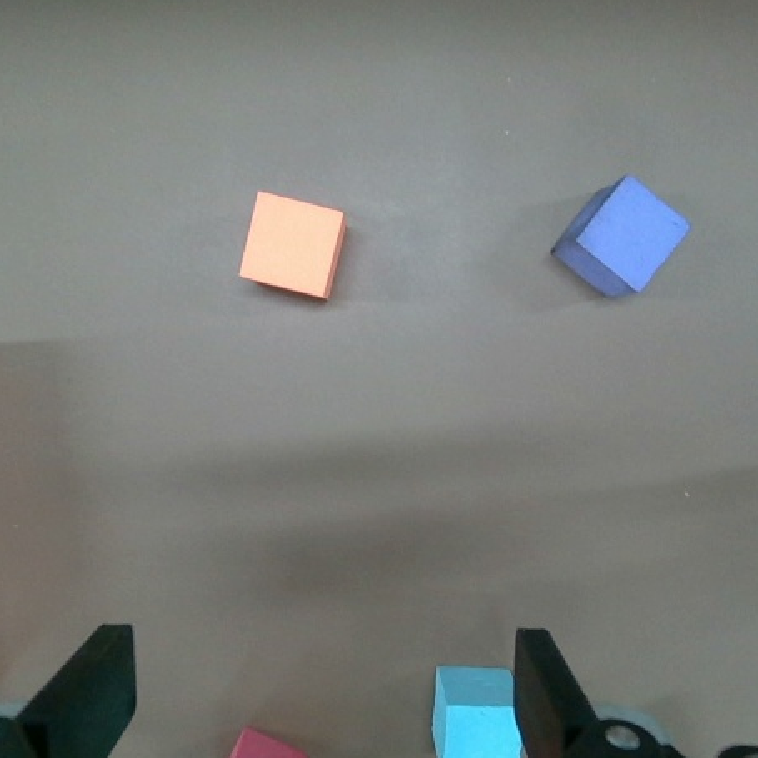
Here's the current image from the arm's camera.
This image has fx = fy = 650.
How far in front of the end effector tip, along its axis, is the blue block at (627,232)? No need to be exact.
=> Close to 29 cm.
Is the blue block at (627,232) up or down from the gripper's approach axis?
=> Move the gripper up.
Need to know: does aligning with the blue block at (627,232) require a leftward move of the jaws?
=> Nope.
